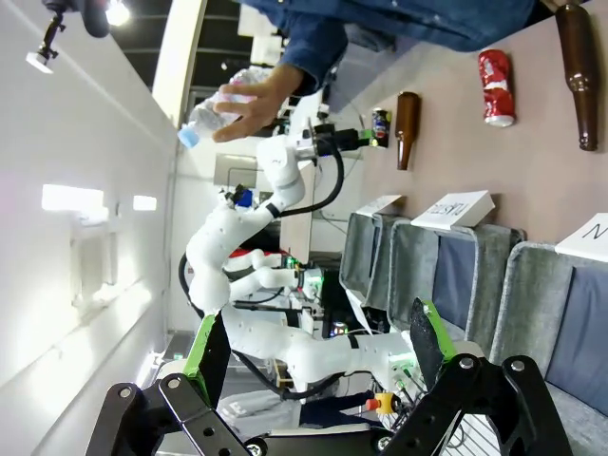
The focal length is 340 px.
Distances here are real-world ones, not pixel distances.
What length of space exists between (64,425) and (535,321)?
285.8 centimetres

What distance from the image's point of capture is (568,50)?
0.30 m

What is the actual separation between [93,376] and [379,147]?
290.7 cm

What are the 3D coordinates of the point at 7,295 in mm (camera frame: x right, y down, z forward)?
(-1668, 344, 1415)

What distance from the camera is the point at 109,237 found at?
2.97 m

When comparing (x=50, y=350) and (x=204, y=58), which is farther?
(x=204, y=58)

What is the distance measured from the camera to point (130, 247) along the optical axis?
353.1 cm

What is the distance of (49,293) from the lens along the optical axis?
191.0 centimetres

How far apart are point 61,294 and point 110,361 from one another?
111.4cm

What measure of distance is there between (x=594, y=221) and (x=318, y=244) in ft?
6.36

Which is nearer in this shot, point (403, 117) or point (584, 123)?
point (584, 123)

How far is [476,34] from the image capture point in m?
0.55

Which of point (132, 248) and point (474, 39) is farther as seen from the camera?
point (132, 248)

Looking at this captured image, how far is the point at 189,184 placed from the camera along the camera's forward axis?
511.3cm

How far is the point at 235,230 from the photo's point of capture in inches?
32.64

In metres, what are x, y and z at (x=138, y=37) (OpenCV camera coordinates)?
(-2.772, -3.298, 4.699)

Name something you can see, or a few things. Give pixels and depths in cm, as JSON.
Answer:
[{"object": "red can", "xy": [494, 87], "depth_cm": 45.9}]

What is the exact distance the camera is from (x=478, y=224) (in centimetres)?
51.9
